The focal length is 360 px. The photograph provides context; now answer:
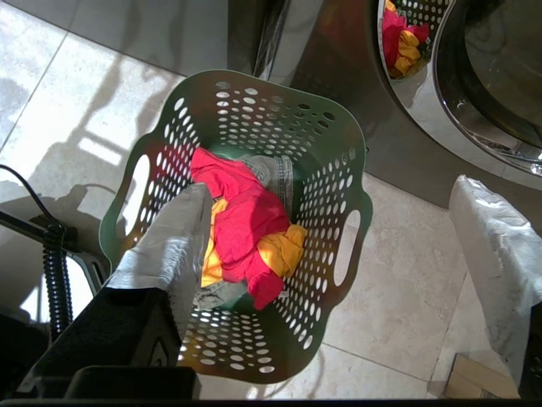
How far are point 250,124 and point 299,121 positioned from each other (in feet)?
0.340

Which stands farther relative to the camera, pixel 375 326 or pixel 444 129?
pixel 375 326

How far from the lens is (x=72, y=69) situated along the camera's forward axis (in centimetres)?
77.6

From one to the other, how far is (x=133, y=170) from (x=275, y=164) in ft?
1.196

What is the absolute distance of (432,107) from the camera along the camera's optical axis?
0.441 metres

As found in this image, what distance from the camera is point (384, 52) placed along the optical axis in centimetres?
39.8

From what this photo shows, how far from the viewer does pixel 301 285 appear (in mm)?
619

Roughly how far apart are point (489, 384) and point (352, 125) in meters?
0.589

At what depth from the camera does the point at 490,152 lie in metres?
0.466

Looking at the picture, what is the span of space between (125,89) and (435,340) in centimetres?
87.7

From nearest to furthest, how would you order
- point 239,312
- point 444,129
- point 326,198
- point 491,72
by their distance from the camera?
point 491,72, point 444,129, point 326,198, point 239,312

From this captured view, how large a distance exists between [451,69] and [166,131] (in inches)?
14.18

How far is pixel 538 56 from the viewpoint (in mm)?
324

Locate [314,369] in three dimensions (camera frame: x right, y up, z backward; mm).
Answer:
(94, -355, -776)

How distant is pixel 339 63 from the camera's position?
48.8cm

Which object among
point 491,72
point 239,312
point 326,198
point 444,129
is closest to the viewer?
point 491,72

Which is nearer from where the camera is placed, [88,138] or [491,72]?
[491,72]

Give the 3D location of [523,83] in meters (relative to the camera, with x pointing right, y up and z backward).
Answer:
(0.271, 0.129, -0.367)

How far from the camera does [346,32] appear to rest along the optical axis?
422mm

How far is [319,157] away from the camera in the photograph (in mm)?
656

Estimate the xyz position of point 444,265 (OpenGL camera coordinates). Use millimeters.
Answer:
(405, -146, -823)

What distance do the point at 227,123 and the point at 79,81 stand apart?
35.1 cm

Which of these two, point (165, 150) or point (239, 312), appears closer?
point (165, 150)
